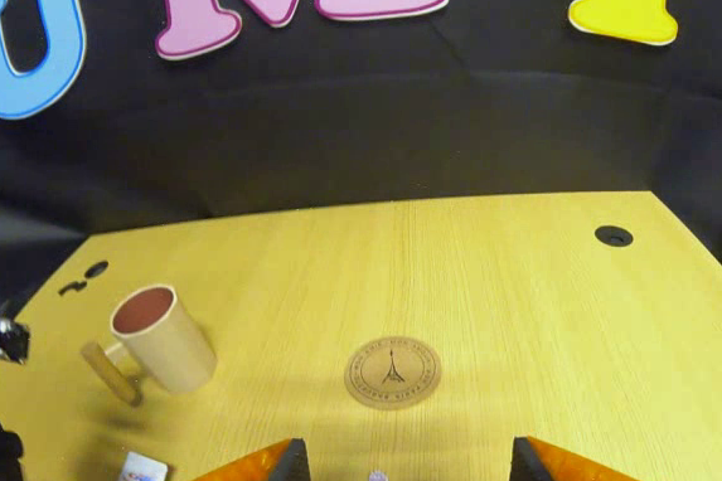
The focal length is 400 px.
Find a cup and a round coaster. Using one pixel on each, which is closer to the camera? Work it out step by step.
Cup: at (156, 331), depth ≈ 29.4 cm
Round coaster: at (392, 372), depth ≈ 34.5 cm
Comparison: 29.4 < 34.5
Closer: cup
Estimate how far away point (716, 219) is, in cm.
53.9
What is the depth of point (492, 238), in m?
0.505
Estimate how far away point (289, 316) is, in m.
0.418
